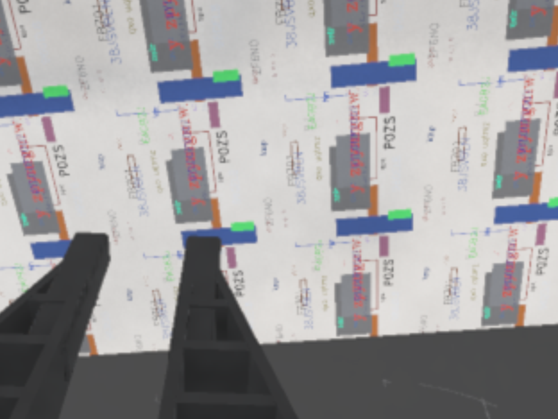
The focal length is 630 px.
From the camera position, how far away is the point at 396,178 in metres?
0.245

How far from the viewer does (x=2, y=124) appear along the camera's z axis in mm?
227

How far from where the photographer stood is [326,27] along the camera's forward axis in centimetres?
21.6

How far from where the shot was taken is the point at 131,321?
27.3 cm

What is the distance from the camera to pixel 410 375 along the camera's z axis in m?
0.293
